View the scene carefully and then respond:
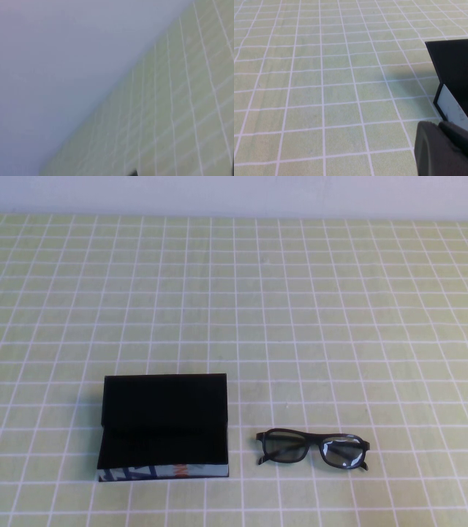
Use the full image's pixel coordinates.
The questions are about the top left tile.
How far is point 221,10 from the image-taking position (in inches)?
26.01

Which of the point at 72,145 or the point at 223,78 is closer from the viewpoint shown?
the point at 223,78

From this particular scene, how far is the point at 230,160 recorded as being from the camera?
0.407 meters

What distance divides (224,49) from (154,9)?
0.278 metres

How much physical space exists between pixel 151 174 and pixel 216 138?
16.2 cm

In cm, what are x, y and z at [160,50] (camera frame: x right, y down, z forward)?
(11.2, -9.5, 85.3)

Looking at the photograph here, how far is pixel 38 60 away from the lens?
3.038 ft

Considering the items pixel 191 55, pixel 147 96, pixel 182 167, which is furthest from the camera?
pixel 147 96

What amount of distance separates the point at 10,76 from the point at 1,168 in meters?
0.452

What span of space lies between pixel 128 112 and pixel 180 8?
11.14 inches

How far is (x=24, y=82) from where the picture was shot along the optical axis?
97.8 cm

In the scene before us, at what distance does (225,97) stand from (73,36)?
490 mm

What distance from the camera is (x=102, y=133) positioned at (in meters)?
0.923

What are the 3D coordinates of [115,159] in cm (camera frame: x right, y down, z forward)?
(-0.4, 16.0, 74.4)

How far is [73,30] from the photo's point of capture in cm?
85.6

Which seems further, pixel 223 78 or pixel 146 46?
pixel 146 46

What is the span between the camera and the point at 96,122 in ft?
3.370

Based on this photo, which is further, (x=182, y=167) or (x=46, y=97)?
(x=46, y=97)

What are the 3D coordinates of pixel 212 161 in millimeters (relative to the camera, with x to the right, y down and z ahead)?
(126, 97, 438)

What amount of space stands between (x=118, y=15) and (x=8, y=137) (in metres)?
0.595

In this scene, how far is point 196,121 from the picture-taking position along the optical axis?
528mm

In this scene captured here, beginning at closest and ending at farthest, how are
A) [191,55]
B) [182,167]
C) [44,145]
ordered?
[182,167] → [191,55] → [44,145]

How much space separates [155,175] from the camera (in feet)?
1.826
